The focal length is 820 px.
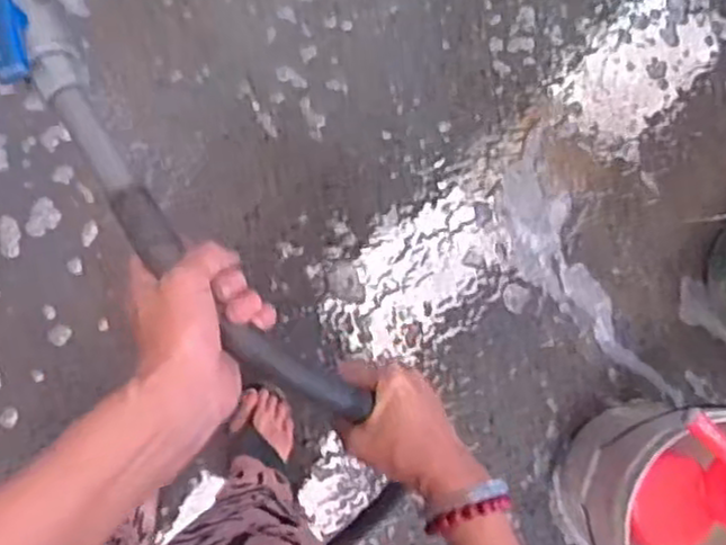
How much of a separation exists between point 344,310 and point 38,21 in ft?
2.249

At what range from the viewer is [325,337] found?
1.363m

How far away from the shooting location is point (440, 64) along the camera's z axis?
4.607 ft

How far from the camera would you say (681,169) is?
1448mm

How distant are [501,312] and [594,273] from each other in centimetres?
18.0

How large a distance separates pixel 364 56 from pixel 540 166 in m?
0.359

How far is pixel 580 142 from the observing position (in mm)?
1425

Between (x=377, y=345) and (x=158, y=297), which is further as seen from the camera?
(x=377, y=345)

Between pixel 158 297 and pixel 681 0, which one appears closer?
pixel 158 297

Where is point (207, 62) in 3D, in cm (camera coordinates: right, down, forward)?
(-25.6, -34.8, 135.9)

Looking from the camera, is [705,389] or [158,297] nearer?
[158,297]

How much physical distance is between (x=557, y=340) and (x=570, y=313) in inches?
2.05

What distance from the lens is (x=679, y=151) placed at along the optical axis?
1.446 meters

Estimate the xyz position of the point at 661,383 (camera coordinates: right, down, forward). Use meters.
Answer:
(0.530, 0.196, 1.430)

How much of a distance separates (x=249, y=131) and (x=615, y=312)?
0.705 m

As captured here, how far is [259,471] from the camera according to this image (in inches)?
47.03

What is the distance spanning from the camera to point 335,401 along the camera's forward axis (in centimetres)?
52.9

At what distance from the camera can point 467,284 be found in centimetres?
140.2

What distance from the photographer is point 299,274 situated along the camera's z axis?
1.363m

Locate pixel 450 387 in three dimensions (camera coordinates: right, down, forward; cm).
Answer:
(15.2, 19.8, 140.1)

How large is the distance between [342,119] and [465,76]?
0.230 m
